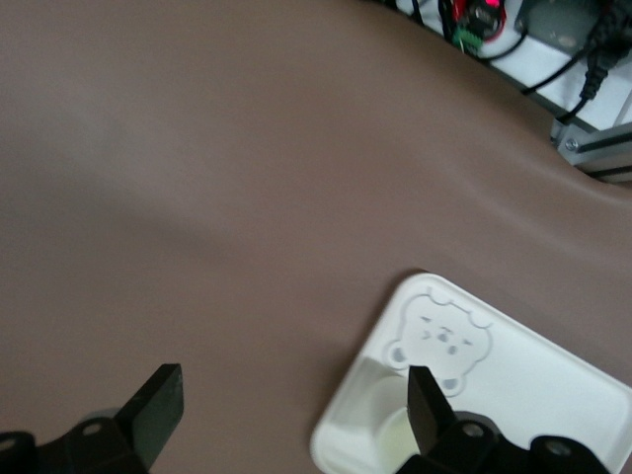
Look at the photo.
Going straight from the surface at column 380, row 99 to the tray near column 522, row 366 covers 30.7 centimeters.
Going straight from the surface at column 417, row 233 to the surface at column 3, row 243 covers 38.5 centimeters.
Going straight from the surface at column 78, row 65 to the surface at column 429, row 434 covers 40.3 centimeters.
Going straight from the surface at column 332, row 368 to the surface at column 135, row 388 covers 18.8 centimeters.
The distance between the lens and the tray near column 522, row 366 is 39.0 centimeters.
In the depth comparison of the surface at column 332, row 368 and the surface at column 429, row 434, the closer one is the surface at column 429, row 434.
